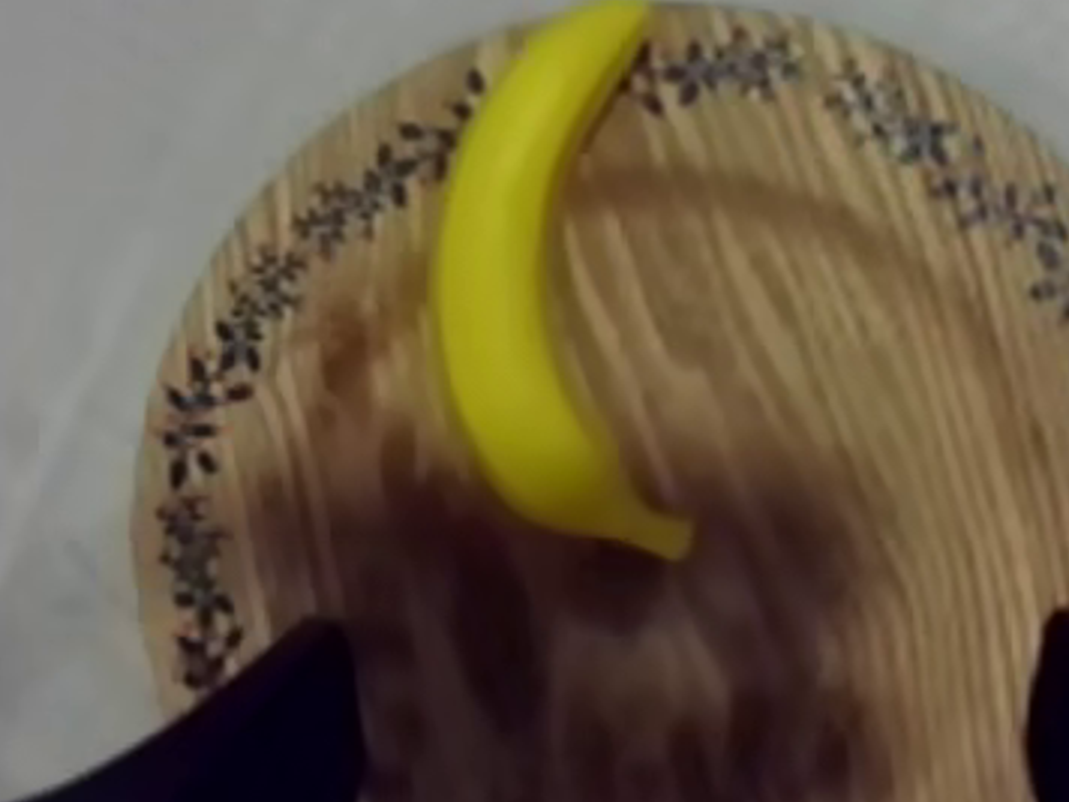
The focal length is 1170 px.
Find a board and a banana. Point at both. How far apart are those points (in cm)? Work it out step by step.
Board: at (953, 494), depth: about 32.4 cm
Banana: at (520, 283), depth: about 31.5 cm
Gap in the image plane: about 13.5 cm
Depth gap = 32.4 - 31.5 = 0.9 cm
Distance = sqrt(gap in the image plane^2 + depth gap^2) = sqrt(13.5^2 + 0.9^2) = 13.5 cm
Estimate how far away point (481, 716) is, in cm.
32.9
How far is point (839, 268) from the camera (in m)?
0.331
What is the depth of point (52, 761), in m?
0.352
